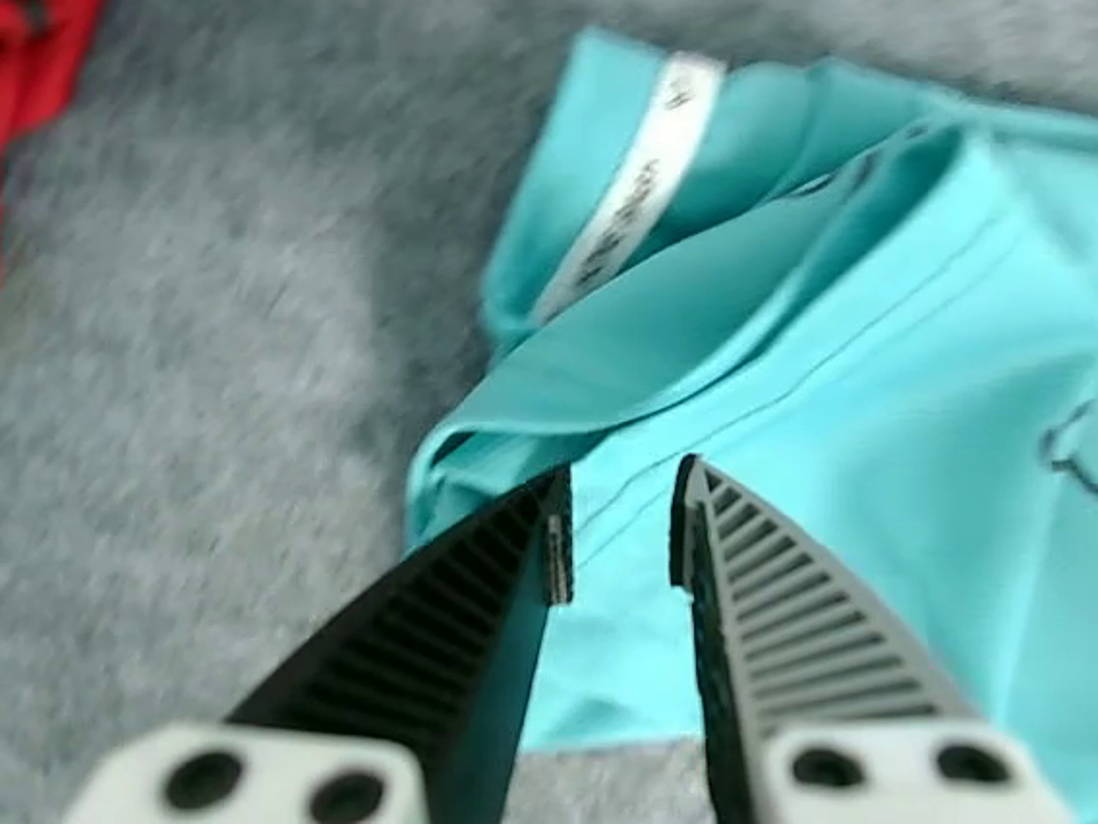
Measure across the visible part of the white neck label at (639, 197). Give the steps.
Physical size: about 1.1 cm
Endpoints: (610, 182), (664, 211)
Size in pixels = sqrt((664 - 610)^2 + (211 - 182)^2) = 61 px
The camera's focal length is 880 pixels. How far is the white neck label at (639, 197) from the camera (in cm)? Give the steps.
Depth = focal length * physical size / size in pixels = 880 * 1.1 / 61 = 15.9 cm
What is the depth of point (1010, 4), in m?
0.16
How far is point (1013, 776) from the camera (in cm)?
7.2
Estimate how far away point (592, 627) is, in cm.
17.8
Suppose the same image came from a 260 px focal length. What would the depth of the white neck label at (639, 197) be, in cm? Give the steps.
Depth = focal length * physical size / size in pixels = 260 * 1.1 / 61 = 4.7 cm
